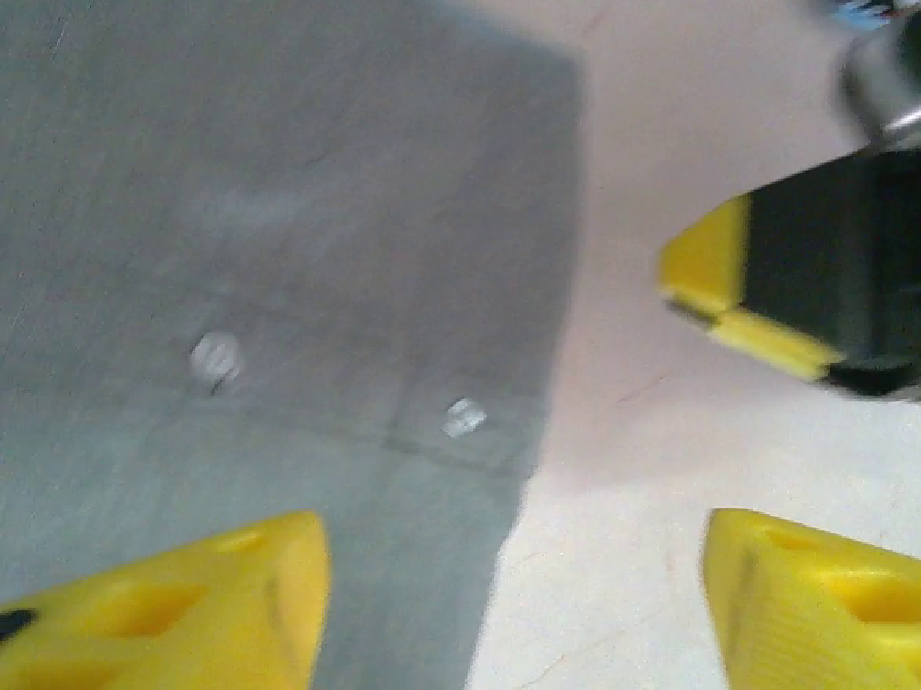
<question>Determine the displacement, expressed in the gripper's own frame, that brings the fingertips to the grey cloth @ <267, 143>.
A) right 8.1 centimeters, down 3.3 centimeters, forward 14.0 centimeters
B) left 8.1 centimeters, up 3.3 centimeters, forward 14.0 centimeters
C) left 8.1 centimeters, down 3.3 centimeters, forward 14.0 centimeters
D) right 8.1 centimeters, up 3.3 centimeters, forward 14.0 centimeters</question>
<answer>B)</answer>
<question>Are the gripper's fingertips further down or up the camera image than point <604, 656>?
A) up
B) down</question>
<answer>A)</answer>
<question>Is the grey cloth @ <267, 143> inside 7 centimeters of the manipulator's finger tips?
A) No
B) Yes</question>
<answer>A)</answer>
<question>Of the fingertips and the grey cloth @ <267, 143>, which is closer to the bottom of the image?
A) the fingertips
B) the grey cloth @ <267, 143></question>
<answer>A)</answer>
